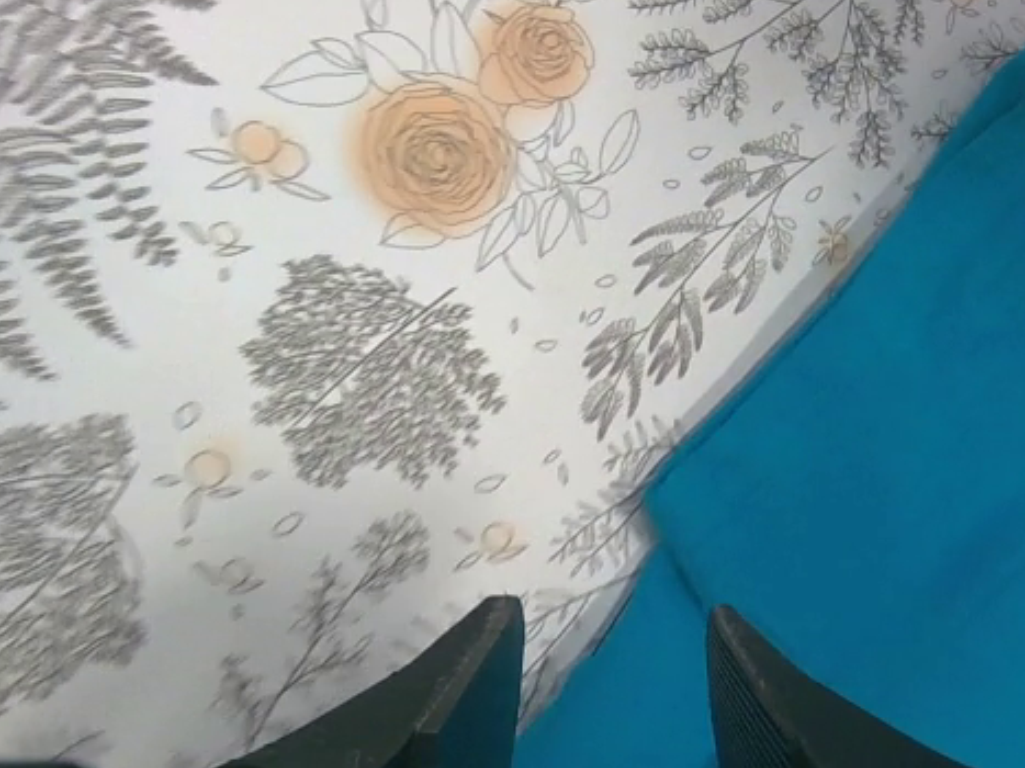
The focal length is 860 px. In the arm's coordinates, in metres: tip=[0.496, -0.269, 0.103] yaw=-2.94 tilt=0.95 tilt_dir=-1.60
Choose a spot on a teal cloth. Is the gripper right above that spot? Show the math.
Teal cloth: at (1019, 497)
Going straight down, the gripper lands at: (520, 593)
Gap right in the picture ≈ 0.155 m
Gap up in the picture ≈ 0.028 m
Picture right, in the arm's axes = (cos(yaw), sin(yaw)) = (cos(-2.94), sin(-2.94)) = (-0.980, -0.200)
Picture up, in the arm's axes = (-sin(yaw), cos(yaw)) = (0.200, -0.980)
Move = gap right * picture right + gap up * picture up = 0.155 * (-0.980, -0.200) + 0.028 * (0.200, -0.980) = (-0.146, -0.058) m
New position = tip + move = (0.496, -0.269) + (-0.146, -0.058) = (0.350, -0.327) m
Distance to move = sqrt((-0.146)^2 + (-0.058)^2) = 0.157 m
Lined up (within 0.02 m)? 0.157 >= 0.02, so no
